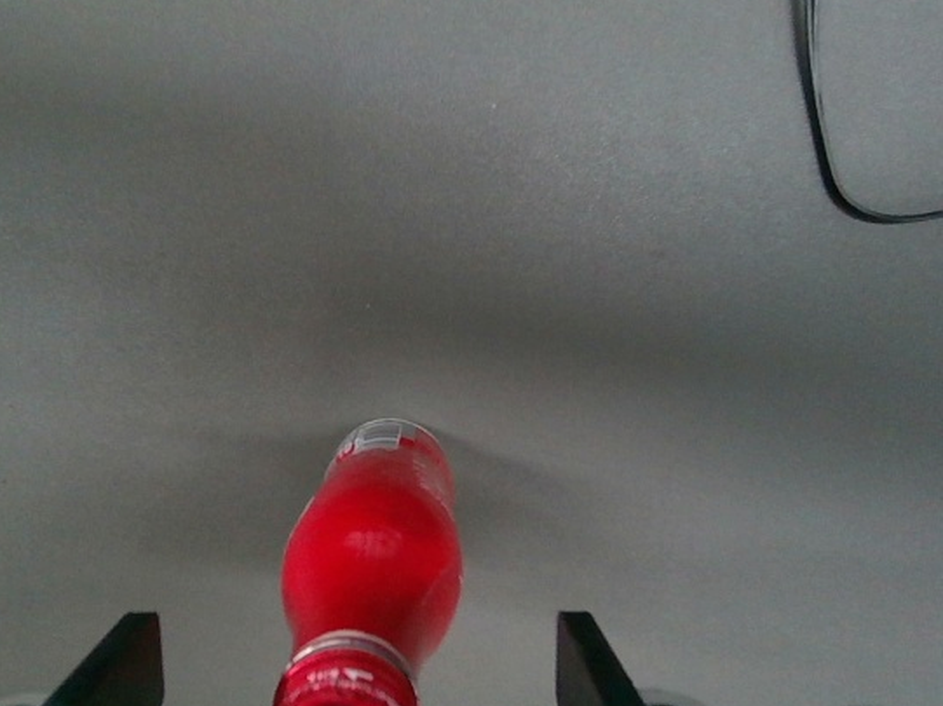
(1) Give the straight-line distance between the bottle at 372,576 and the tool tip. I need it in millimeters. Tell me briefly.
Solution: The bottle at 372,576 sits 13mm from the gripper's fingertips.
